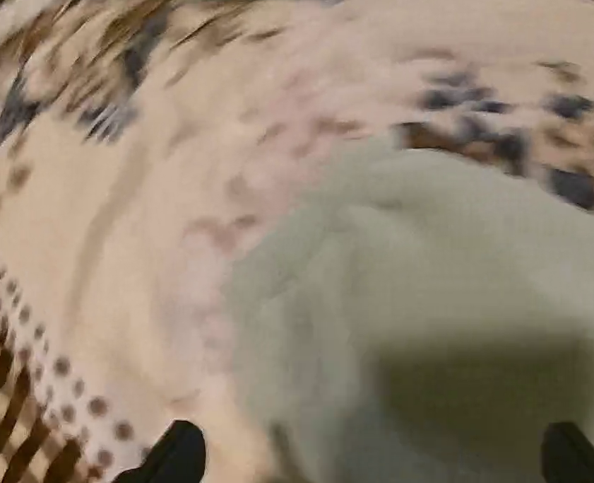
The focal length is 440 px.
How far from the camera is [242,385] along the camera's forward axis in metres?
0.204

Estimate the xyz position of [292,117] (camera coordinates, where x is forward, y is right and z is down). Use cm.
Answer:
(27.8, -0.5, -8.1)

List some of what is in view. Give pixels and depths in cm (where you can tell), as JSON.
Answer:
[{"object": "pants", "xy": [510, 328]}, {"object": "patterned bed sheet", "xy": [227, 116], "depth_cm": 28.6}]

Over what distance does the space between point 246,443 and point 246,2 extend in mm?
352

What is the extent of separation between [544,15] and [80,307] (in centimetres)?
45.0

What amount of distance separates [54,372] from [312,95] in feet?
0.778

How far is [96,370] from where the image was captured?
21.3cm

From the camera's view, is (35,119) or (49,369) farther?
(35,119)

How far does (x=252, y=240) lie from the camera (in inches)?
9.44

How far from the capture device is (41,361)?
0.219 meters

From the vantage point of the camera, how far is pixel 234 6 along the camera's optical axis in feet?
1.149

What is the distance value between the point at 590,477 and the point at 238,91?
29.8 centimetres

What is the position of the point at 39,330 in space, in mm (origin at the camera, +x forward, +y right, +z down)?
(227, -160, 47)

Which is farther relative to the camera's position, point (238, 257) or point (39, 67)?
point (39, 67)

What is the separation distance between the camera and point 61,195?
10.57 inches

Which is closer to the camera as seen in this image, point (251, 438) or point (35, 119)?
point (251, 438)

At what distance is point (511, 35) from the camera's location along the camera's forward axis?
312 mm

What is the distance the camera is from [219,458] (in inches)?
7.40
